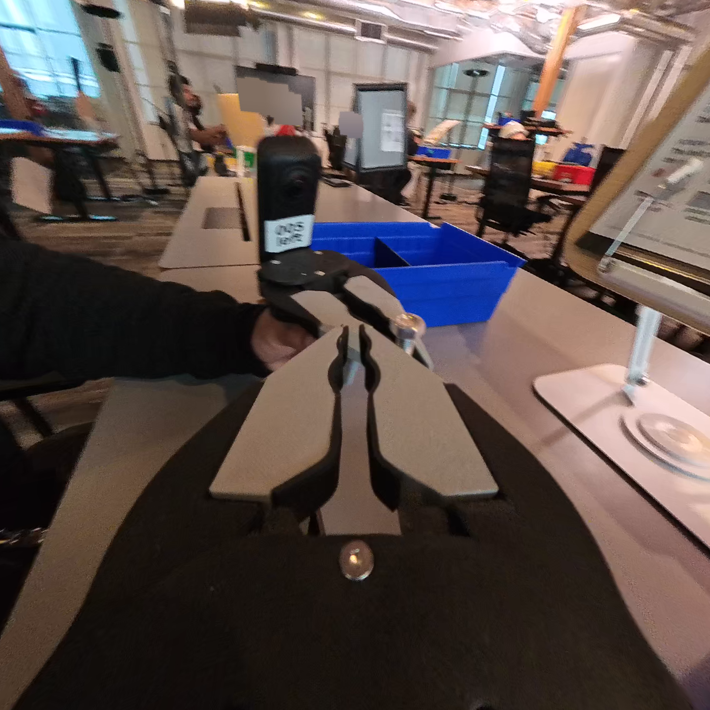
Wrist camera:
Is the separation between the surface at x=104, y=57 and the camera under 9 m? Yes
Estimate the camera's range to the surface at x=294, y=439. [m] 0.076
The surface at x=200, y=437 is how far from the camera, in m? 0.076
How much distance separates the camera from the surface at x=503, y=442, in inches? 3.0
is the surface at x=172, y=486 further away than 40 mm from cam Yes
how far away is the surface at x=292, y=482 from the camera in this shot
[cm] 6.6
